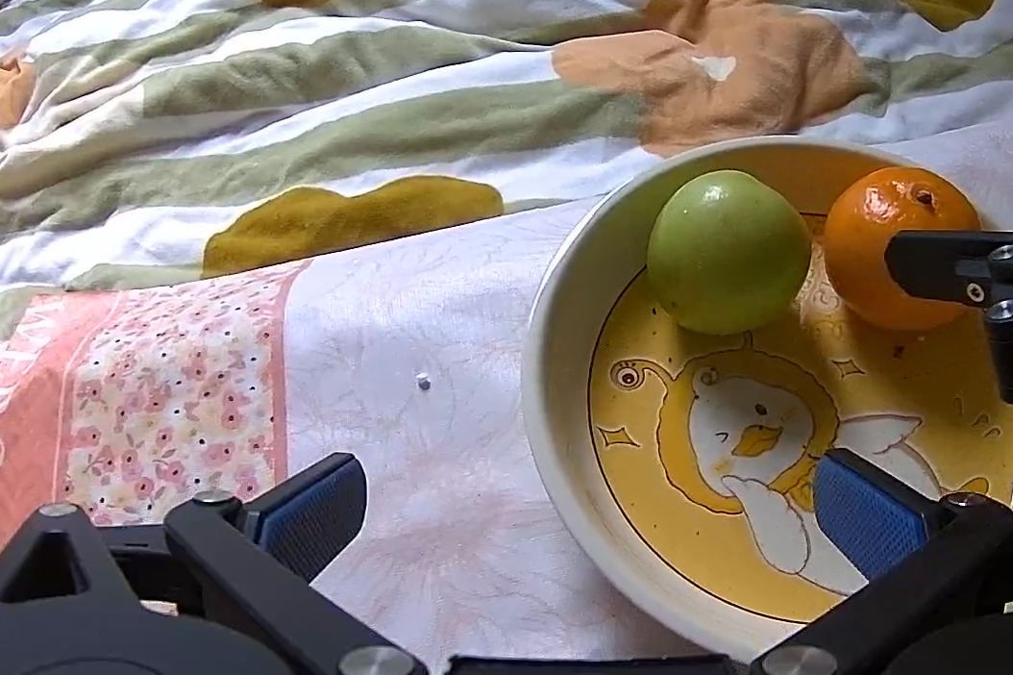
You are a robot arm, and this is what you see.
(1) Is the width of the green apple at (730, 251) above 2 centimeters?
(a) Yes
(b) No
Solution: (a)
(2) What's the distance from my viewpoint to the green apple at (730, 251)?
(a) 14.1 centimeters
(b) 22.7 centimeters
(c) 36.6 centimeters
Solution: (b)
